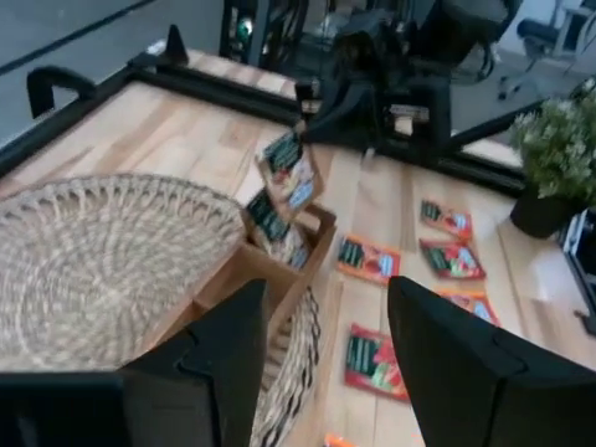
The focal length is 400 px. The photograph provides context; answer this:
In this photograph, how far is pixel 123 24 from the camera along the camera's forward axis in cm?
295.6

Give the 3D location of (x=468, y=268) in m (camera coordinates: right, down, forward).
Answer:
(0.218, 0.058, 0.514)

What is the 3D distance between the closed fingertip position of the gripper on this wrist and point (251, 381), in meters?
0.034

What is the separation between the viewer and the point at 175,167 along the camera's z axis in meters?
0.532

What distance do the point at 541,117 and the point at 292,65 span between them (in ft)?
7.998

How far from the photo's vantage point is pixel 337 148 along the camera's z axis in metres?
0.666

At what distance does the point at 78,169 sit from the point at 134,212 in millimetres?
108

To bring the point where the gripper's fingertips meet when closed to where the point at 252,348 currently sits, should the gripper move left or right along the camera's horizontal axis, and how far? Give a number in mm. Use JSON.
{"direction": "left", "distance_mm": 19}

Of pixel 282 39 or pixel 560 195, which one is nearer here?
pixel 560 195

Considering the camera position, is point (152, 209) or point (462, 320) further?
point (152, 209)

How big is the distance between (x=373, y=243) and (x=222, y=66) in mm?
500

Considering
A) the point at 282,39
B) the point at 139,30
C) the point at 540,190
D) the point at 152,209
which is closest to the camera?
the point at 152,209

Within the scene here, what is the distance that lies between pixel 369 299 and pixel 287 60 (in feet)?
8.427

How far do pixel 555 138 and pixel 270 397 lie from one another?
468 mm

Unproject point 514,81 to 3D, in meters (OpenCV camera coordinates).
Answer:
(1.985, -1.302, 3.685)

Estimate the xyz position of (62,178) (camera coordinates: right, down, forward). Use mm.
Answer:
(-277, -53, 468)

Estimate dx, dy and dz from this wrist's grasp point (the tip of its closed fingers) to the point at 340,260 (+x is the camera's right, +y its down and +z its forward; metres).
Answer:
(0.041, 0.023, 0.362)

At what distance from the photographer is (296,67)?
275.3cm

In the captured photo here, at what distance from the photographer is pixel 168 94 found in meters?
0.667

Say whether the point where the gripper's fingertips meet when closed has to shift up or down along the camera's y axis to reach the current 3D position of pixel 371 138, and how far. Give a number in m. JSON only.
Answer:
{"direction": "up", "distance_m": 0.103}

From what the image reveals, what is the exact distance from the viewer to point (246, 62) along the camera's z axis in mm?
2418

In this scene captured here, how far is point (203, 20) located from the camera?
11.042 feet

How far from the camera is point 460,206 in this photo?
62.3 centimetres

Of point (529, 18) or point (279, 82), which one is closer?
point (279, 82)

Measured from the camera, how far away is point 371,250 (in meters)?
0.496

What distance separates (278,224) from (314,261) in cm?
5.1

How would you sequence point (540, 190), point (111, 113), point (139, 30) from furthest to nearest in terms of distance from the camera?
1. point (139, 30)
2. point (111, 113)
3. point (540, 190)
